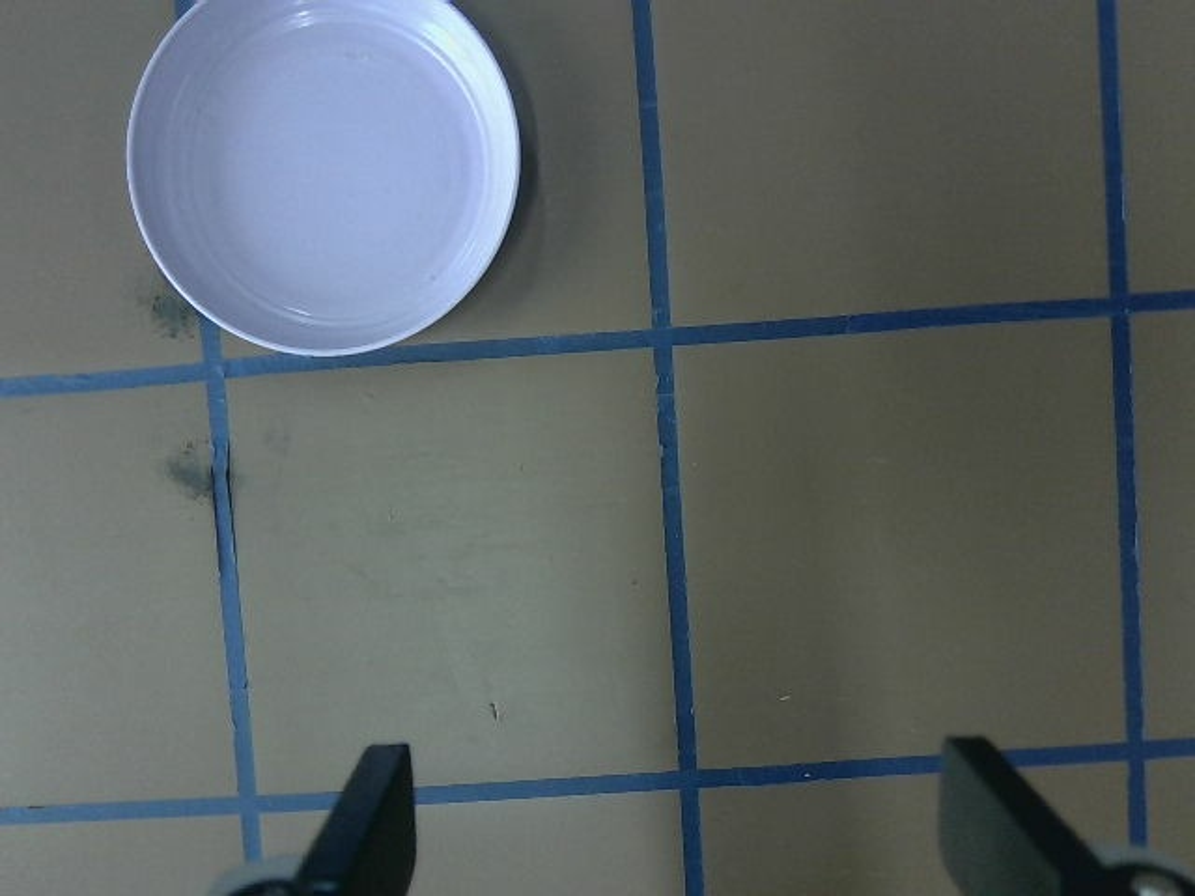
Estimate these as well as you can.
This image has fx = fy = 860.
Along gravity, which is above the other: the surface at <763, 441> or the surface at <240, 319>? the surface at <240, 319>
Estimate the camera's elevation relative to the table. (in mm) 461 mm
